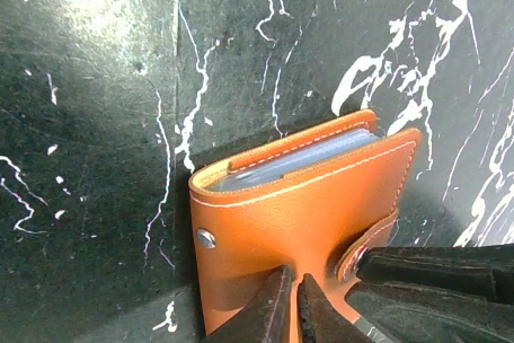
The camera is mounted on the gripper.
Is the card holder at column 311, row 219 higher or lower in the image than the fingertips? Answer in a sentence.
The card holder at column 311, row 219 is higher in the image.
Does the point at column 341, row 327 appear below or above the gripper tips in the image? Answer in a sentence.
In the image, the point at column 341, row 327 is below the gripper tips.
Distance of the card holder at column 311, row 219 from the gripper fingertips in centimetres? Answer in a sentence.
The gap from the gripper tips to the card holder is around 2.5 cm.
